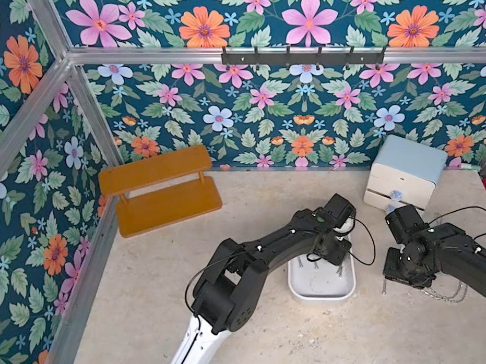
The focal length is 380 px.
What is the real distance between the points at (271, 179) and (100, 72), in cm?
55.8
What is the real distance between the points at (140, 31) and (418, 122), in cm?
79.3
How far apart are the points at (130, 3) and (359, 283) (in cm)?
85.5
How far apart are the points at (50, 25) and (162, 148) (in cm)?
43.3
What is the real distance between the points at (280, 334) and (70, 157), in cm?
70.9
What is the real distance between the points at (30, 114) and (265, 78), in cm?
55.4
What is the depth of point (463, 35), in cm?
93.3
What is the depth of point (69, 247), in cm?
101.1
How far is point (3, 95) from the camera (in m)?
0.775
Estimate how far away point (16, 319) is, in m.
0.817
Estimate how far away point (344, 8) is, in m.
0.880
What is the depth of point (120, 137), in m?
1.174
